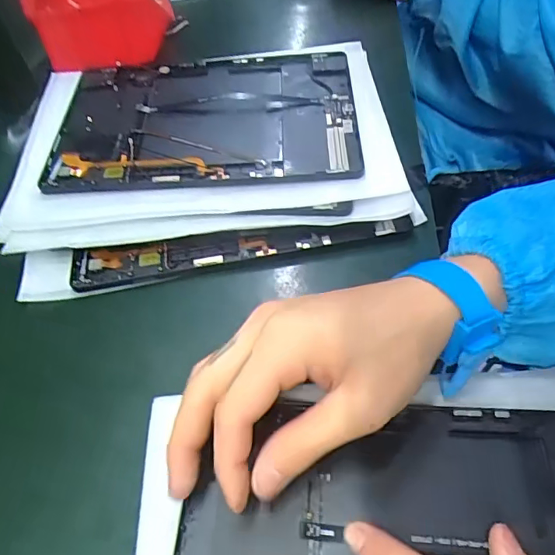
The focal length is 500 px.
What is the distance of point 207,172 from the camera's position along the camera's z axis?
35.4 centimetres

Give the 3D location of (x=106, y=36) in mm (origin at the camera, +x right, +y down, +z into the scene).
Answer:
(-172, -243, 503)

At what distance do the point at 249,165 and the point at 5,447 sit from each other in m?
0.23

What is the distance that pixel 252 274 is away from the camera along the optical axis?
1.093 ft

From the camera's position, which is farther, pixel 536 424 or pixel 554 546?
pixel 536 424

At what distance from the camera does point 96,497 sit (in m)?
0.25

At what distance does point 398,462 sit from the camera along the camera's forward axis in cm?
25.4

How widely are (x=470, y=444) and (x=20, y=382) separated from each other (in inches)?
10.02

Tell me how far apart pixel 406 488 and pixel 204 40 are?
21.11 inches

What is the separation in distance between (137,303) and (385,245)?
171mm

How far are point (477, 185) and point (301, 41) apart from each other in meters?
0.26

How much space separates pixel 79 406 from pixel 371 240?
20.9 centimetres

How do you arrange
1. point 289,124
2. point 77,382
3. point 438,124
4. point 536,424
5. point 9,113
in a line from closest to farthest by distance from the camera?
point 536,424 < point 77,382 < point 289,124 < point 9,113 < point 438,124

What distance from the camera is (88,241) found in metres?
0.33

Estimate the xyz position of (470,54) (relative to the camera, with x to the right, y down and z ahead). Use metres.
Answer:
(0.190, -0.219, 0.489)

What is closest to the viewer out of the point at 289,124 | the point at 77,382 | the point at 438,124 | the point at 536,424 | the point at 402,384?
the point at 402,384

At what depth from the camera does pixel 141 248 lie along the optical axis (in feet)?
1.12

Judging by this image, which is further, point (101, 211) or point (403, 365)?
point (101, 211)

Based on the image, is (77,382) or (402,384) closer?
(402,384)

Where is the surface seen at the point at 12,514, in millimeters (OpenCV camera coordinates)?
(-131, 118, 247)

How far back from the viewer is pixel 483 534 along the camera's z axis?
230 millimetres

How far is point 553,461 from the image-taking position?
24.5cm

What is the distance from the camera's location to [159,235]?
0.33 meters
